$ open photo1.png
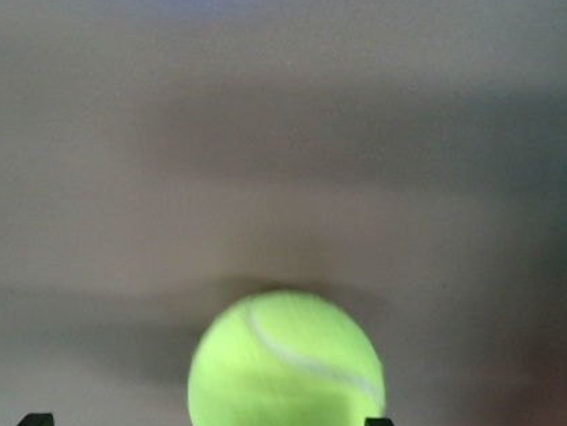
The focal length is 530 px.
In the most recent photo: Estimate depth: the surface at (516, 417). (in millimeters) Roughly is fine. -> Around 236 millimeters.
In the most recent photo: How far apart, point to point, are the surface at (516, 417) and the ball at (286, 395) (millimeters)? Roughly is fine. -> Around 129 millimeters.
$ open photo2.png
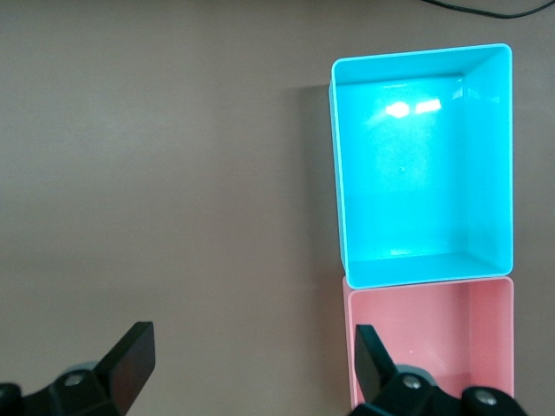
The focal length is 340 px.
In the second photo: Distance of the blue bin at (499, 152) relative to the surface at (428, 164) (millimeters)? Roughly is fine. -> Around 106 millimeters.
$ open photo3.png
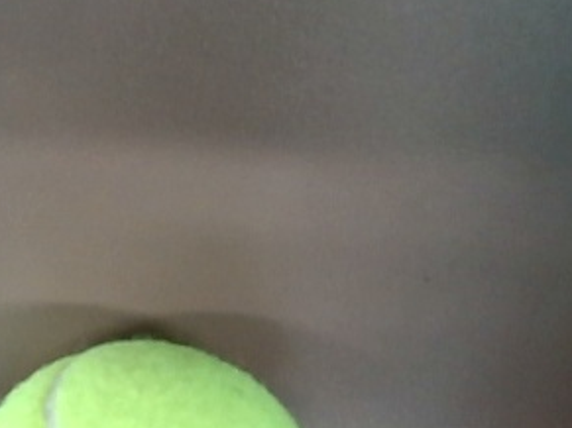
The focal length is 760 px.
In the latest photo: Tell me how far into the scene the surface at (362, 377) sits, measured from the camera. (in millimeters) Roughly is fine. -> Around 155 millimeters.
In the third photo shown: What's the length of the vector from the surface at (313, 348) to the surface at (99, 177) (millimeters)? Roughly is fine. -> Around 54 millimeters.
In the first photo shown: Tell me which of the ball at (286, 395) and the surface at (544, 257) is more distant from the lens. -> The surface at (544, 257).
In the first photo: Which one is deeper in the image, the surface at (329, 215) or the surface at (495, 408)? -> The surface at (495, 408).
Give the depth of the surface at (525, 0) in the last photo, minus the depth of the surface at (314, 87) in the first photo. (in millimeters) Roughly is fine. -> -47 millimeters.
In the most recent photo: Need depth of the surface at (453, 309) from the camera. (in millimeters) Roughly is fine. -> Around 150 millimeters.
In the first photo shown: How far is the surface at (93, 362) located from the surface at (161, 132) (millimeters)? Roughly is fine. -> Around 100 millimeters.
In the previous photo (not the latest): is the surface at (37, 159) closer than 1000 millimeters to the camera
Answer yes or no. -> Yes.
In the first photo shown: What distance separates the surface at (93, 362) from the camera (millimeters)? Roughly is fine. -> Around 206 millimeters.
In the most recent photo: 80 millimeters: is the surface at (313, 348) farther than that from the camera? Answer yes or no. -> Yes.
